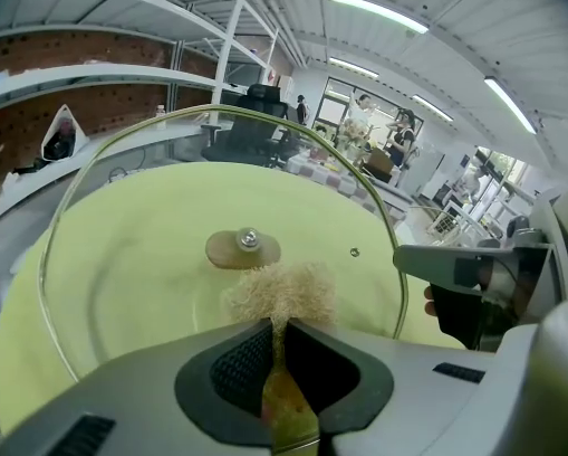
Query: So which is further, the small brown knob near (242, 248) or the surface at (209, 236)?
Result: the surface at (209, 236)
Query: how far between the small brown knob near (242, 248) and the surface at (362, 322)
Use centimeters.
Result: about 14.5 cm
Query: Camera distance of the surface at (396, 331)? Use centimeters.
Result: about 12.3 cm
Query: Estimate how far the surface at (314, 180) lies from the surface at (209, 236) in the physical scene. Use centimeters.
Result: about 70.2 cm
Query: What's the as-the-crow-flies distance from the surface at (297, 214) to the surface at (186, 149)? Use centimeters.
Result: about 222.7 cm
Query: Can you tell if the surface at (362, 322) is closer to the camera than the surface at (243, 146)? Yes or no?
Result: yes
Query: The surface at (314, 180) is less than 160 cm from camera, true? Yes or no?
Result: yes
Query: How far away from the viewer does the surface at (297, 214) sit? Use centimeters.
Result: about 28.0 cm
